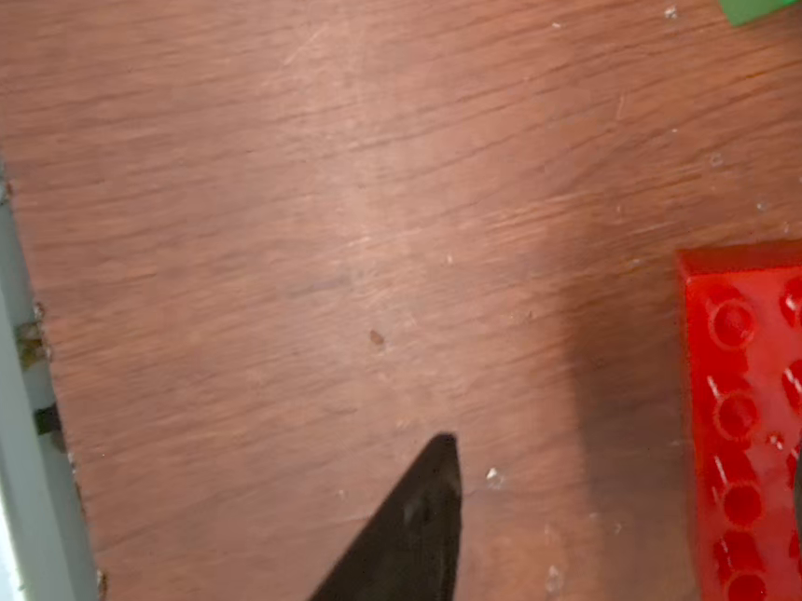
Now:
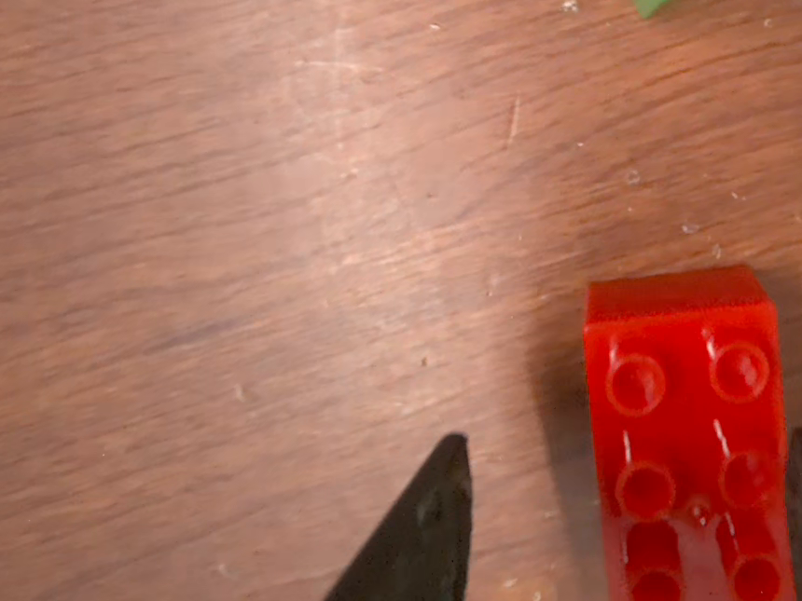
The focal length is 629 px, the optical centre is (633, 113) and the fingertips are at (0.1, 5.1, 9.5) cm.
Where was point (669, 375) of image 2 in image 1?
[758, 319]
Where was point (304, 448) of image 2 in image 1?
[421, 387]
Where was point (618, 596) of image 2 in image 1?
[704, 512]
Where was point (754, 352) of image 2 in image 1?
out of view
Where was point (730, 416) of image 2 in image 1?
out of view
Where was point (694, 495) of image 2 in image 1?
[773, 423]
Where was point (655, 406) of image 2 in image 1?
[748, 343]
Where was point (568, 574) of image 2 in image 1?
[643, 508]
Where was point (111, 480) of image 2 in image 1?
[250, 409]
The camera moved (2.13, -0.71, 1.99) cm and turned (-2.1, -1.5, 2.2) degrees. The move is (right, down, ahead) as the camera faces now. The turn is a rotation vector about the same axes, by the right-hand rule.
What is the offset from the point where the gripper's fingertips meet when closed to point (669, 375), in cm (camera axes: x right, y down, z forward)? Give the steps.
Match in image 1: (758, 319)
Lens distortion: small
With the camera's turn undone = (758, 319) rotated by (2.1, 1.5, -2.2) degrees = (781, 290)
Shift in x = 781 - 669 = 112 px
Pixels from centre = 781 - 633 = 148 px
Depth = (focal length * move right - pixels from centre * move ahead) / shift = (629 * 2.13 - 148 * 1.99) / 112 = (1339.77 - 294.52) / 112 = 1045.25 / 112 = 9.3 cm
Right of the camera ≈ 0.5 cm
Down from the camera ≈ 3.6 cm
From the fingertips = (right, down, depth) - fingertips = (0.5, 3.6, 9.3) - (0.1, 5.1, 9.5) = (0.4, -1.5, -0.2) cm
If I closed now, would that point be between the fingertips? maybe
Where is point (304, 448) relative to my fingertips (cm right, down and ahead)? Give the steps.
Match in image 1: (421, 387)
Lens distortion: small
With the camera's turn undone = (421, 387) rotated by (2.1, 1.5, -2.2) degrees = (452, 365)
Shift in x = 452 - 304 = 148 px
Pixels from centre = 452 - 633 = -181 px
Depth = (focal length * move right - pixels from centre * move ahead) / shift = (629 * 2.13 - (-181) * 1.99) / 148 = (1339.77 - (-360.19)) / 148 = 1699.96 / 148 = 11.5 cm
Right of the camera ≈ -6.0 cm
Down from the camera ≈ 5.7 cm
From the fingertips = (right, down, depth) - fingertips = (-6.0, 5.7, 11.5) - (0.1, 5.1, 9.5) = (-6.1, 0.6, 2.0) cm
If I closed now, would that point be between the fingertips? no
